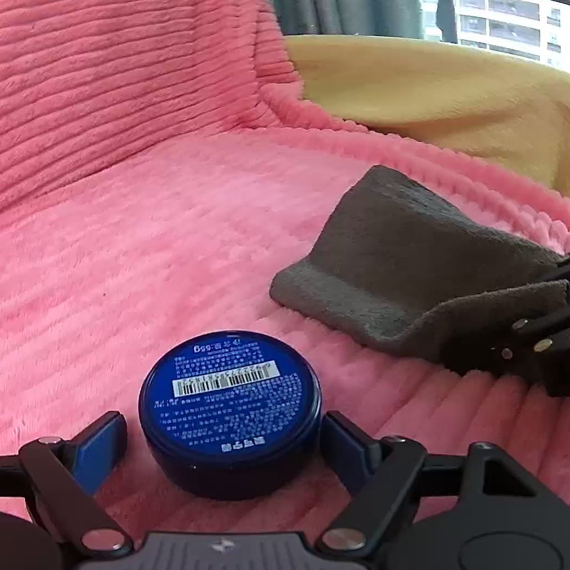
The dark blue round container @ [231, 403] measures six centimetres across.
The depth at the yellow blanket @ [518, 114] is thirty-three centimetres.
Of the dark blue round container @ [231, 403] and the grey fleece cloth @ [399, 272], the lower depth value goes to the dark blue round container.
